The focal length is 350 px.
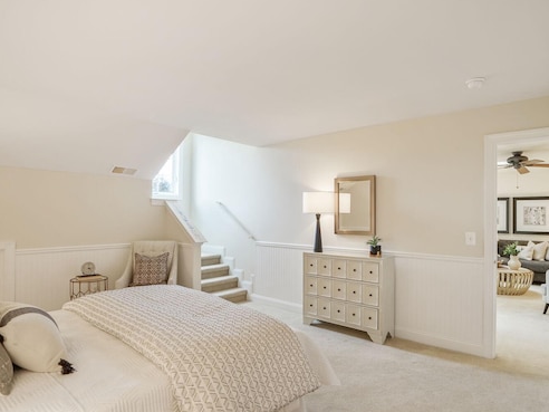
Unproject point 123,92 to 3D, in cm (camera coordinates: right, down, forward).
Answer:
(-126, -95, 303)

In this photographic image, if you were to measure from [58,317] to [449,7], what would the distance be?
117 inches

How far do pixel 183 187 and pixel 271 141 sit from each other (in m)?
2.39

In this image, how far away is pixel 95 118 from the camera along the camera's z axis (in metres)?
3.75

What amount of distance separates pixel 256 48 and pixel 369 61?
2.51 feet

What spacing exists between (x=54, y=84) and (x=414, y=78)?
111 inches

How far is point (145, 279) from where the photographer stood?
4.40 meters

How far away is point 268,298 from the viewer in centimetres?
502

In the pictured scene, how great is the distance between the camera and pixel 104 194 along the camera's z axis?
4690mm

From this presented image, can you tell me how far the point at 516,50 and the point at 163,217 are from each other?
4592 mm

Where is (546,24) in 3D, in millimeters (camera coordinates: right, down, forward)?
(1465, -980, 1770)

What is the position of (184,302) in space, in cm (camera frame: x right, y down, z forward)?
(-62, 68, 247)

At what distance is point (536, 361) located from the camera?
294 cm

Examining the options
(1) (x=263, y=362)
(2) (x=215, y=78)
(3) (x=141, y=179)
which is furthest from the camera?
(3) (x=141, y=179)

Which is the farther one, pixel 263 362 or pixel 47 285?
pixel 47 285

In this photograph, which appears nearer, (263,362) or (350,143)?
(263,362)

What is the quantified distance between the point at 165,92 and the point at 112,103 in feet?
2.18

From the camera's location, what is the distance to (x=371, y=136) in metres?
3.95

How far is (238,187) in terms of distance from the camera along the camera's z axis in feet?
18.1

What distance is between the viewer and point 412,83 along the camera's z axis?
8.68ft

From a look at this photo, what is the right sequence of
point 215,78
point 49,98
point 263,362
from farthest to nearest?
point 49,98 > point 215,78 > point 263,362

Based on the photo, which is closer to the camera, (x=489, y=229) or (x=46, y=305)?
(x=489, y=229)

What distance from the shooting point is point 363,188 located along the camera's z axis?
4000 mm
